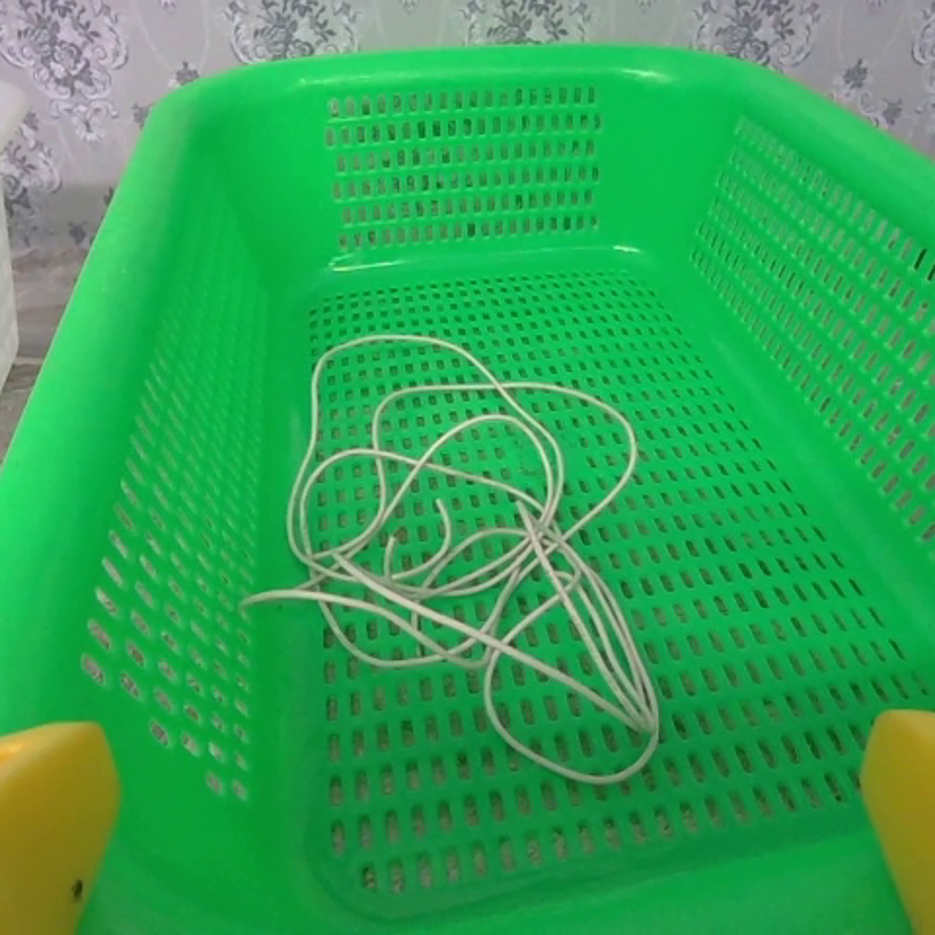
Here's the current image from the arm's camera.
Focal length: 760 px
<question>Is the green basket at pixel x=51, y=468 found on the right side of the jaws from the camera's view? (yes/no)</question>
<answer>No</answer>
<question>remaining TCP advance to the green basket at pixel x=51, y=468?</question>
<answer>61 millimetres</answer>
